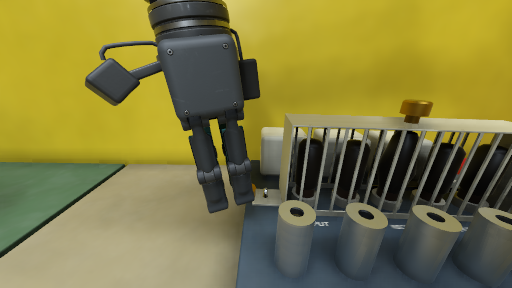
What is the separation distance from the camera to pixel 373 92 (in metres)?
0.427

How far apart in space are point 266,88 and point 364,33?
23.0 centimetres

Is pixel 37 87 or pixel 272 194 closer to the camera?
pixel 272 194

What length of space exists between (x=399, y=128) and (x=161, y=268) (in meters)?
0.315

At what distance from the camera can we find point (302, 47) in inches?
15.39

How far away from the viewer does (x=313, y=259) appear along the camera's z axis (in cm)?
18.0

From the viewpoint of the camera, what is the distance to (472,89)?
1.409 ft

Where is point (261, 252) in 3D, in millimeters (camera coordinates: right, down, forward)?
(6, 109, 185)

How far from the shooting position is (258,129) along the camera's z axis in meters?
0.453

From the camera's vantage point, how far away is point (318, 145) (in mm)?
225

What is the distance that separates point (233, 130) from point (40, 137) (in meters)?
0.579

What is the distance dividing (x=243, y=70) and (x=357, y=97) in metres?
0.366

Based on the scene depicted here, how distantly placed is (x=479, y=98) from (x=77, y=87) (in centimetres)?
92.8

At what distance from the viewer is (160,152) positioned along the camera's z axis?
18.45 inches

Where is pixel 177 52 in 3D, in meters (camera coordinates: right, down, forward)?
(-0.054, -0.063, 0.126)

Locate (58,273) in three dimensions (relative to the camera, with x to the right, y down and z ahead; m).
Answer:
(-0.229, 0.150, 0.214)

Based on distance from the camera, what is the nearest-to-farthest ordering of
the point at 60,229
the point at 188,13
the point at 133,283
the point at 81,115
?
the point at 188,13 < the point at 133,283 < the point at 60,229 < the point at 81,115

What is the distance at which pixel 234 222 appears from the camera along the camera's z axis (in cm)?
29.5

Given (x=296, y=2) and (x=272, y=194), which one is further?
(x=296, y=2)

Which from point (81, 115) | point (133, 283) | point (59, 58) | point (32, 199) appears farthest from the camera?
point (81, 115)

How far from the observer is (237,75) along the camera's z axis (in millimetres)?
143

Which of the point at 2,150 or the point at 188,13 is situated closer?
the point at 188,13

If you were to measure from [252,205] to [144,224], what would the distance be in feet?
0.579
